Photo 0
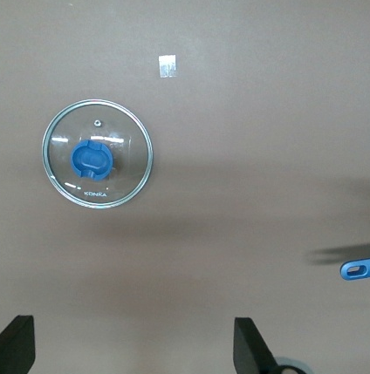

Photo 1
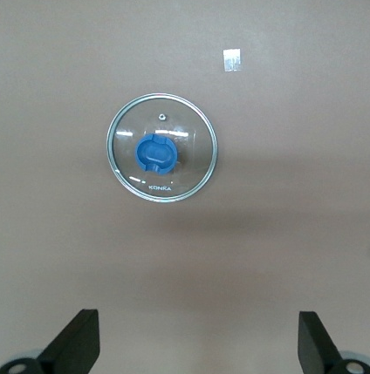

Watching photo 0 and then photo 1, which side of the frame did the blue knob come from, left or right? left
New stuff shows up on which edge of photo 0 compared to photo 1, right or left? right
